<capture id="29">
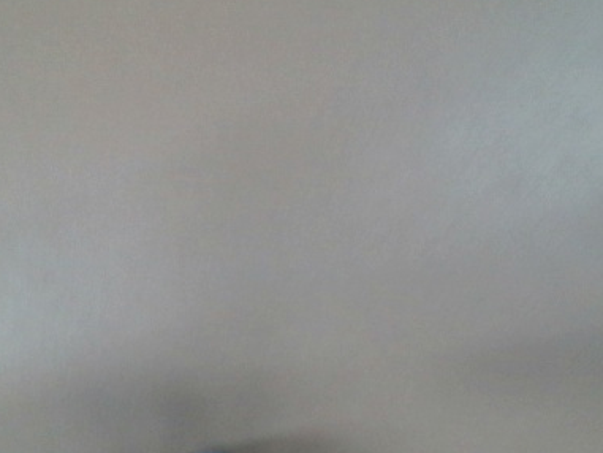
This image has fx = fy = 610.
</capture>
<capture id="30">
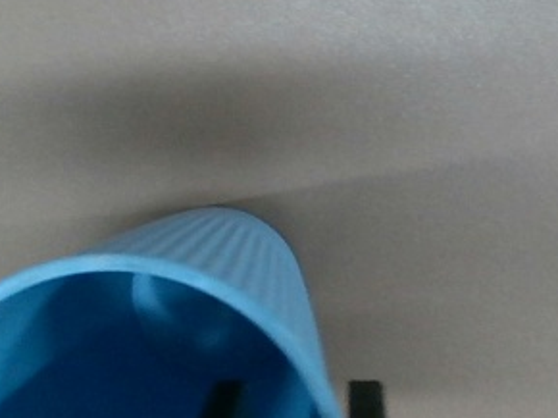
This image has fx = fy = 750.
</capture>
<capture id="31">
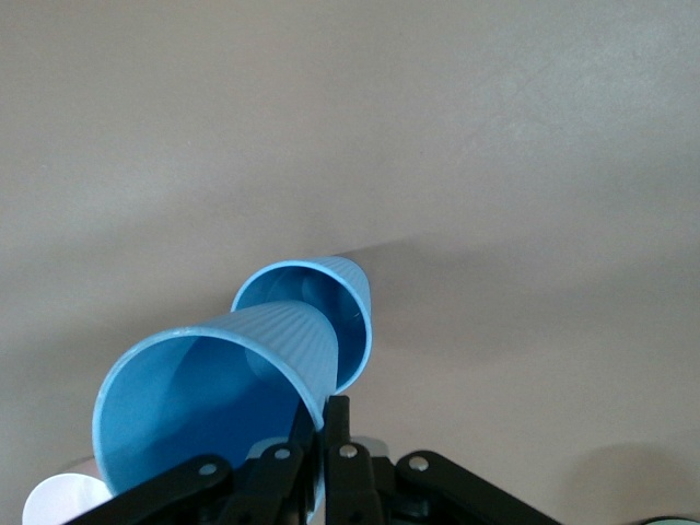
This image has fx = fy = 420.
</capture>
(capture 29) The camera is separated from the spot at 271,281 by 36.1 cm.
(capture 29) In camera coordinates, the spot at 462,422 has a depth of 34.7 cm.
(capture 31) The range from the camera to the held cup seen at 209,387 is 20.6 cm.
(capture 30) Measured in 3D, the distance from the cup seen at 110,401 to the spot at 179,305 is 4.3 cm.
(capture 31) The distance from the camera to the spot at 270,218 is 34.3 cm.
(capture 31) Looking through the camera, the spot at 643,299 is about 31.2 cm away.
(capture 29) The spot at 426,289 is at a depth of 35.3 cm.
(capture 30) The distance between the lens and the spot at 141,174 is 24.5 cm.
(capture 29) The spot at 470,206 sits 35.2 cm from the camera.
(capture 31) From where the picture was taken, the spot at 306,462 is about 12.3 cm away.
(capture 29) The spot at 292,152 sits 36.3 cm from the camera.
